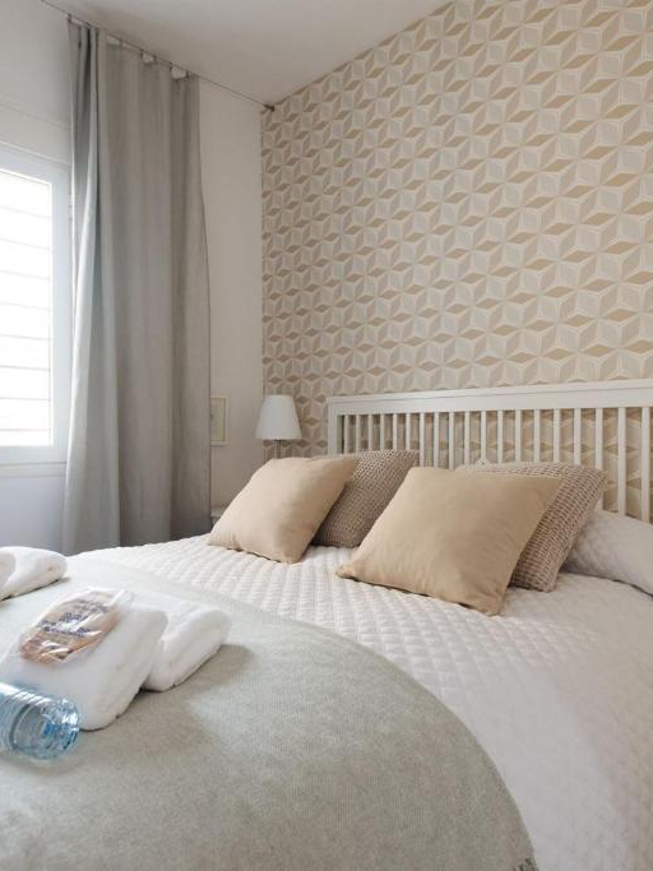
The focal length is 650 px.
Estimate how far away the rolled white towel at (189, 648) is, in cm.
100.3
